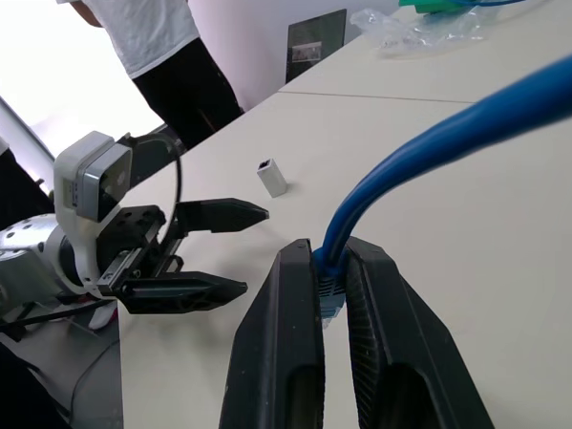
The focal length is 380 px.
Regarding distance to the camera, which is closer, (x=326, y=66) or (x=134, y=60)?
(x=326, y=66)

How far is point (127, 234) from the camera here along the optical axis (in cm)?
25.7

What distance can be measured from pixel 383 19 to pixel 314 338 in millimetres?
610

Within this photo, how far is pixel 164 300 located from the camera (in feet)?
0.733

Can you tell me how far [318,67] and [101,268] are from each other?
665 mm

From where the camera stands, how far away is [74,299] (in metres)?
0.281

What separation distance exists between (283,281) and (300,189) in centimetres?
31.1

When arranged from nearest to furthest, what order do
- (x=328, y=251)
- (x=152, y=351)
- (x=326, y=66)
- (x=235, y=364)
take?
(x=235, y=364) → (x=328, y=251) → (x=152, y=351) → (x=326, y=66)

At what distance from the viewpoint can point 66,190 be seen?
21.3 centimetres

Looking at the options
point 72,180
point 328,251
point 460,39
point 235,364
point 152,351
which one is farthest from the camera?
point 460,39

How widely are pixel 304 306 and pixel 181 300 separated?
17.0 centimetres

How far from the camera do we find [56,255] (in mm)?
260

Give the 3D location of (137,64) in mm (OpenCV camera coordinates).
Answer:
(-446, -449, 1111)

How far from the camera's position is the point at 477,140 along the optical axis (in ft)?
0.162

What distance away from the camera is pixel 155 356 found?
0.284 metres

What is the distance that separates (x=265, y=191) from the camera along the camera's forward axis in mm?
416

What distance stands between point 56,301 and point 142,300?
0.105 metres

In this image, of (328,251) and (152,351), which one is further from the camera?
(152,351)

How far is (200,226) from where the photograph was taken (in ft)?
1.005

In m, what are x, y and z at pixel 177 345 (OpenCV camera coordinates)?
(-0.082, 0.099, 0.281)

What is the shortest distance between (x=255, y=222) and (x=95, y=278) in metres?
0.120

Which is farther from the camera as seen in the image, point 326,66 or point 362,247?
point 326,66

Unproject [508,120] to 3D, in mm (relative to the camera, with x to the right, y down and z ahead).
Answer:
(26, -11, 44)
